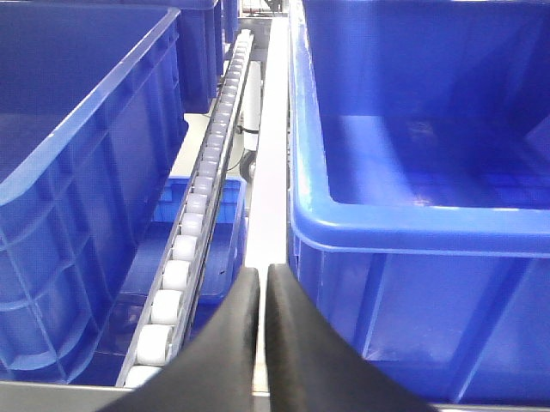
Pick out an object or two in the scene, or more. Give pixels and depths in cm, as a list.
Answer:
- roller track [192,224]: 39.7 cm

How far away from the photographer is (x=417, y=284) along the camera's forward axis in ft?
0.714

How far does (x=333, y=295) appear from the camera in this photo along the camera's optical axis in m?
0.225

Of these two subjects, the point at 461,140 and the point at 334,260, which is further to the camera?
the point at 461,140

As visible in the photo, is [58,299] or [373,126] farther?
[373,126]

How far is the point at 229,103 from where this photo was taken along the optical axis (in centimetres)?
59.9

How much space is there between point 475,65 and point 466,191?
0.210m

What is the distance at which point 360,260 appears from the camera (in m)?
0.206

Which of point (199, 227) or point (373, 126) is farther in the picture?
point (373, 126)

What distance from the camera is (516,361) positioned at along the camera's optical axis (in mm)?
258

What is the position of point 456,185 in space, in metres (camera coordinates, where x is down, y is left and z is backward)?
(-0.001, -0.222, -0.494)

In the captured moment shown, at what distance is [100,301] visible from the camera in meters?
0.350

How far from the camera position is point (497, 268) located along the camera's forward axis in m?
0.206

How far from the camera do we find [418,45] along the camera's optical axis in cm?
57.4

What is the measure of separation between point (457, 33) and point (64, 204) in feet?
1.721

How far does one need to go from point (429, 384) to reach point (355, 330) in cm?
7.7

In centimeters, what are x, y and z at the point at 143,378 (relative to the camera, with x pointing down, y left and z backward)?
(12.9, 8.1, -28.5)

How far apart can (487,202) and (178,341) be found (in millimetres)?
355
